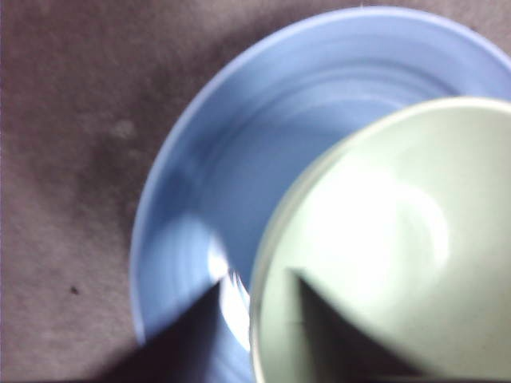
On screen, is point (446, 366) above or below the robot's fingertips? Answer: Point (446, 366) appears below the robot's fingertips in the photo.
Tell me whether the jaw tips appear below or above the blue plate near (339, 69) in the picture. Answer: The jaw tips appear below the blue plate near (339, 69) in the picture.
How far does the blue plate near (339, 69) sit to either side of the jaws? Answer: I need to move sideways to line up with the blue plate, and the move is 0.034 m right.
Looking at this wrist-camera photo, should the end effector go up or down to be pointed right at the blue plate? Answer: Judging by the wrist camera, the tool tip reaches alignment with the blue plate by moving up.
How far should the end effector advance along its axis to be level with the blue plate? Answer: For the fingertips to be even with the blue plate, the arm must advance 0.067 m.
